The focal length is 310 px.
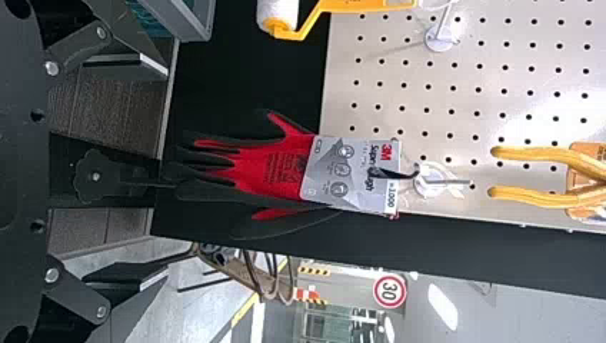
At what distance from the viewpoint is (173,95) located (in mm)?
491

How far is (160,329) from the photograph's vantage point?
1747 millimetres

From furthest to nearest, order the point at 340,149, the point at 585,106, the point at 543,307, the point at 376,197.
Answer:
the point at 543,307 → the point at 585,106 → the point at 340,149 → the point at 376,197

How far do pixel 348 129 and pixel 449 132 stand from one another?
4.70 inches

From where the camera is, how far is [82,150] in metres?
0.359

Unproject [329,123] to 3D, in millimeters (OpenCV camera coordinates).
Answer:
(27, -57, 385)

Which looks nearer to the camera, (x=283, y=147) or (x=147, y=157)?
(x=283, y=147)

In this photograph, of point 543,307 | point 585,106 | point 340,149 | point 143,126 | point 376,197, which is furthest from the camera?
point 543,307

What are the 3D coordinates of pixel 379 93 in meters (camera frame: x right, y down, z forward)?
(0.088, -0.094, 0.380)

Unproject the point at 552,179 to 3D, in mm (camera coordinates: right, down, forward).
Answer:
(277, 11, 349)

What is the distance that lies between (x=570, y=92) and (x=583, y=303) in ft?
5.671

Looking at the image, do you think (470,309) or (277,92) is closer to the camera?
(277,92)

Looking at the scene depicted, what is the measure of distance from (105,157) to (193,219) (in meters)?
0.154

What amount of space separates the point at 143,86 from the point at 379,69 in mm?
338

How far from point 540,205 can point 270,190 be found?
9.45 inches

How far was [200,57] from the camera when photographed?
0.487m

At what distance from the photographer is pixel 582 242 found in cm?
38.0

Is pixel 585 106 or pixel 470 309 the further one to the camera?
pixel 470 309

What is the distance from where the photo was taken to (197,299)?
211.7 cm

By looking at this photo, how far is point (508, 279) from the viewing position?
0.389 m

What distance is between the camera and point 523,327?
60.12 inches

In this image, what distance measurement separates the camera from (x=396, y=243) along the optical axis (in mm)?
412

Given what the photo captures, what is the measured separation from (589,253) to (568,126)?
0.162 m
